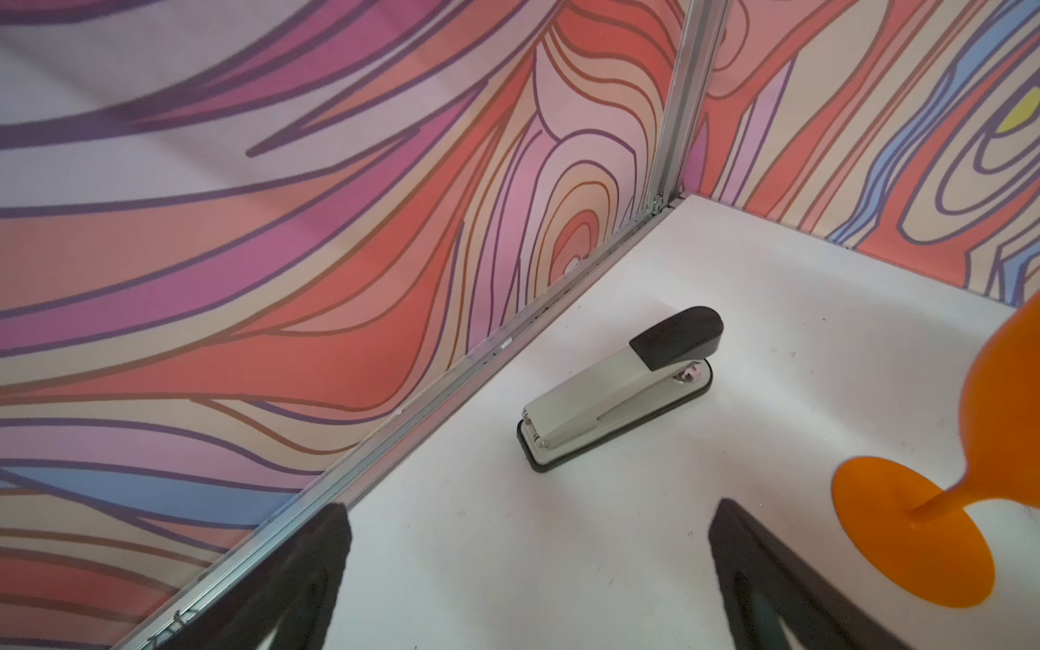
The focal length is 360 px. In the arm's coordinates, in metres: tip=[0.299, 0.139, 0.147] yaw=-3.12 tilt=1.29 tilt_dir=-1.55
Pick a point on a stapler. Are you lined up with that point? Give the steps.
Stapler: at (655, 373)
Spot straight below the gripper: (516, 635)
Gap right in the image ≈ 0.090 m
Gap up in the image ≈ 0.116 m
Image right, in the arm's axes = (cos(yaw), sin(yaw)) = (cos(-3.12), sin(-3.12)) = (-1.000, -0.022)
Image up, in the arm's axes = (-sin(yaw), cos(yaw)) = (0.022, -1.000)
Move = gap right × image right + gap up × image up = 0.090 × (-1.000, -0.022) + 0.116 × (0.022, -1.000) = (-0.087, -0.118) m
Goal = tip + move = (0.299, 0.139) + (-0.087, -0.118) = (0.212, 0.021) m
Length of the move = √((-0.087)² + (-0.118)²) = 0.147 m
Lined up (within 0.02 m)? 0.147 ≥ 0.02, so no
